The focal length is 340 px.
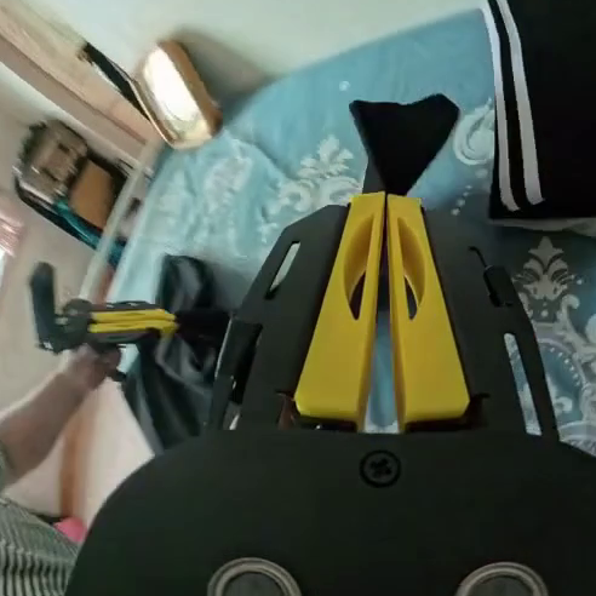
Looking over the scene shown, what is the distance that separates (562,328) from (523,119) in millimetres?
201

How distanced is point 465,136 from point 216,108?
2.706 feet

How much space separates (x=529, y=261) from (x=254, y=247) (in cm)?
47.6

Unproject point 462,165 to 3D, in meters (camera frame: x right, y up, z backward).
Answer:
(0.203, 0.161, -0.366)

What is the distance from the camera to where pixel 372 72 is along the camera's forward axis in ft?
1.72

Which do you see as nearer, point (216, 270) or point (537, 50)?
point (537, 50)

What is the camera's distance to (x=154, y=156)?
1.23 m

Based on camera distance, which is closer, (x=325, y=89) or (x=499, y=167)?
(x=499, y=167)

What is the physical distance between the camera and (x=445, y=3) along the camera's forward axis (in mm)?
408

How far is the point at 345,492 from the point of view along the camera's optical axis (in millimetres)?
51

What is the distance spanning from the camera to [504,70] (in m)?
0.25

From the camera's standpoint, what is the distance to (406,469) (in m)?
0.05

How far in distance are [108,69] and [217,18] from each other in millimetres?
718

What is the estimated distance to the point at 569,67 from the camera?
0.630ft

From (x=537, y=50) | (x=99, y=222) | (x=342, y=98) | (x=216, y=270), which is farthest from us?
(x=99, y=222)

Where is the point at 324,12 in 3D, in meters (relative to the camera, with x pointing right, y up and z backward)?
(0.023, 0.579, -0.539)

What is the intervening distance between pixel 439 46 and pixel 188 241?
729 mm

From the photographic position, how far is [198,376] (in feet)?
1.98

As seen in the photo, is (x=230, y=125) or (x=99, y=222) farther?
(x=99, y=222)

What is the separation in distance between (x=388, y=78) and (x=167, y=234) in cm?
76.4

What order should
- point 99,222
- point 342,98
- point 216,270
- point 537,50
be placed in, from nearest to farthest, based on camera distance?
point 537,50 → point 342,98 → point 216,270 → point 99,222

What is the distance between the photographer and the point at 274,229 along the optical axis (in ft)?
2.01

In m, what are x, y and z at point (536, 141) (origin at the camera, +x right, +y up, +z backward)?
(0.201, 0.127, -0.218)
